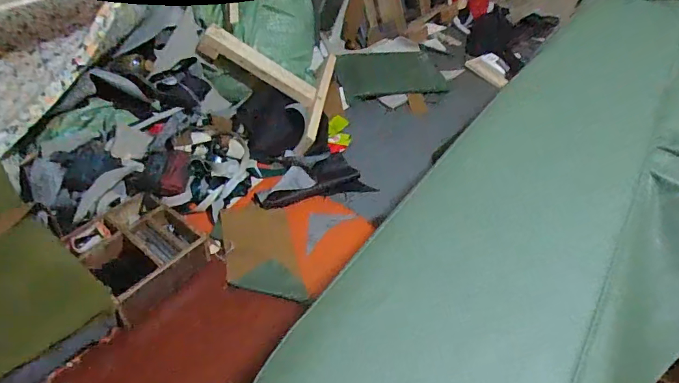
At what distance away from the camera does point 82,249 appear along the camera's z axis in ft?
2.892

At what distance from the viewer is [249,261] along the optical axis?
0.999 m

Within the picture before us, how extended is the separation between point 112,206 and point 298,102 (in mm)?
580

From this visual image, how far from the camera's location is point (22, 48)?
1058mm

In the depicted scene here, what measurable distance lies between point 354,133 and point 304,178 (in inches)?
10.76

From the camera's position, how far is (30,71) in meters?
1.048

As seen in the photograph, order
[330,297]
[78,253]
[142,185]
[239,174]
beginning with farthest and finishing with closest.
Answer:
[239,174], [142,185], [78,253], [330,297]

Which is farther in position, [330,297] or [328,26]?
[328,26]

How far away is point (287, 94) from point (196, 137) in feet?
0.975

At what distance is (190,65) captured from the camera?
48.94 inches

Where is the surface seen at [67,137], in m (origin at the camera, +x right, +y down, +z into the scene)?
(-0.618, -0.124, 1.011)

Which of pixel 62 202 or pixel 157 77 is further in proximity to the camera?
pixel 157 77

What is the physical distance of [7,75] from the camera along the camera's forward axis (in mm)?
1023

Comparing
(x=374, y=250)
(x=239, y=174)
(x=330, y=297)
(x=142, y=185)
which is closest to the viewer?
(x=330, y=297)

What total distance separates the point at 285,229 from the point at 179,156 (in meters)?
0.322

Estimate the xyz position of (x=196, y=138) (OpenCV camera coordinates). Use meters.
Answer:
(-0.370, -0.137, 1.146)

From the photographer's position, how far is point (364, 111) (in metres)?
1.399

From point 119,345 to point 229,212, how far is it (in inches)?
14.34

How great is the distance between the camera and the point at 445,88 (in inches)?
58.80

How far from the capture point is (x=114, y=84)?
3.410 feet

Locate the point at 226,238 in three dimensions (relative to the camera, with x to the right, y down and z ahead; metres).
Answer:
(-0.258, 0.108, 1.015)

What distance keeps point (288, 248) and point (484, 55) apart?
1061mm

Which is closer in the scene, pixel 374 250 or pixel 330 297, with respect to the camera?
pixel 330 297
